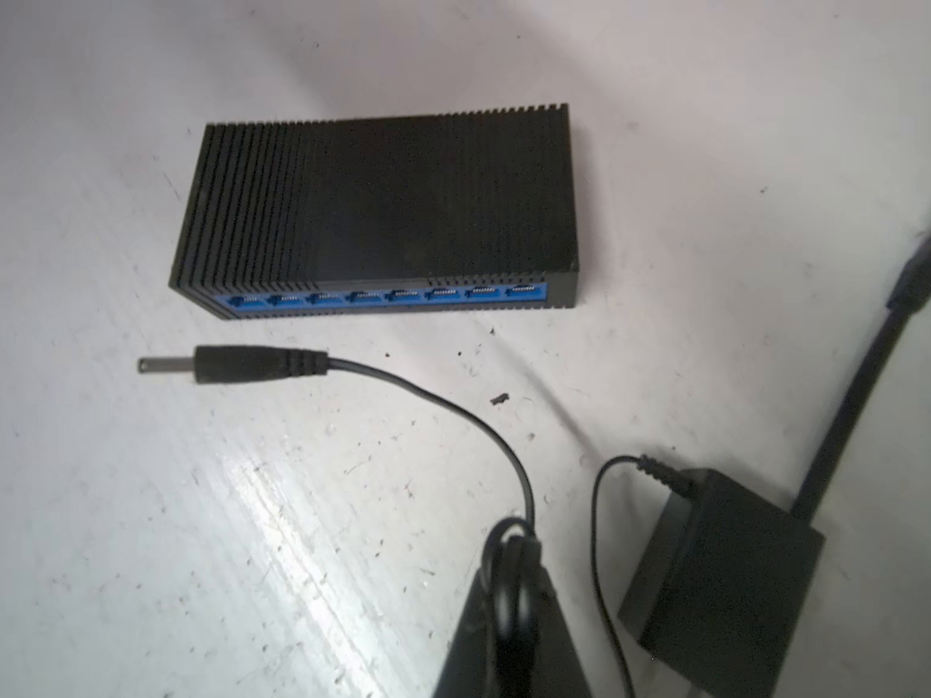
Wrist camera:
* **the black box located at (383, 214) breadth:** 6.8 centimeters.
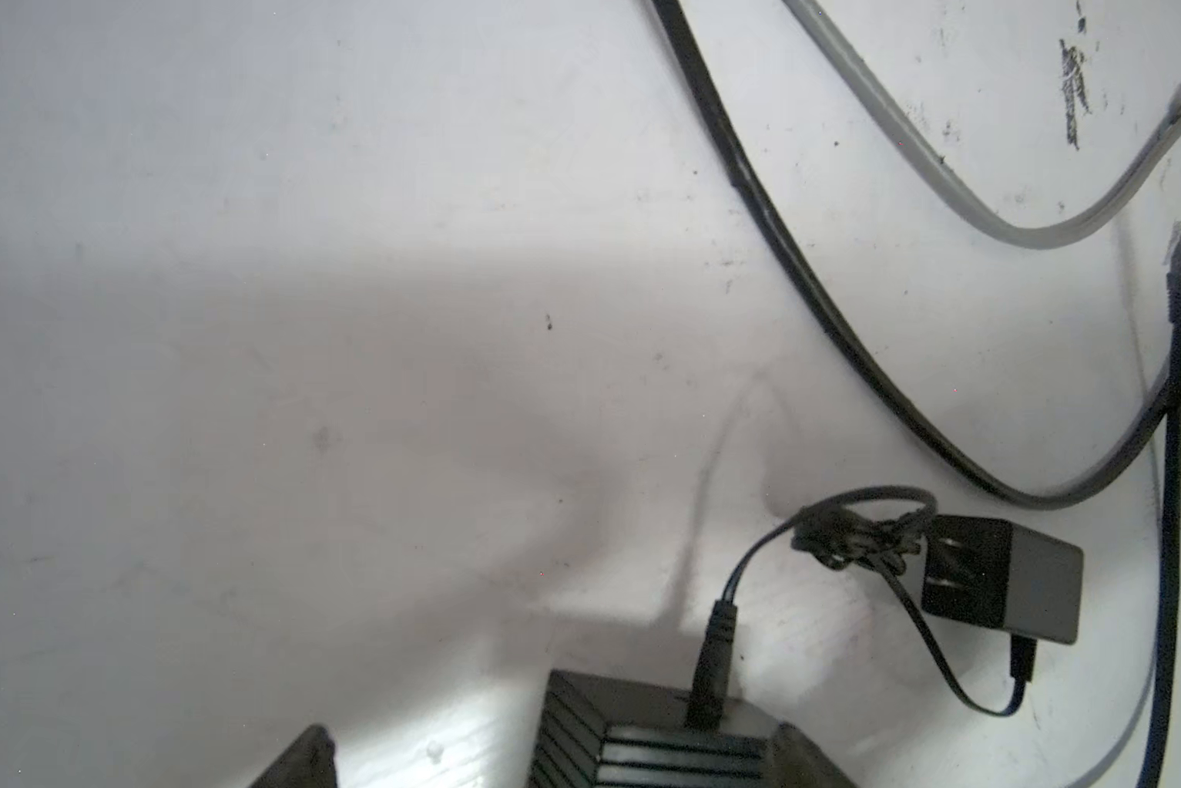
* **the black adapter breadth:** 3.3 centimeters.
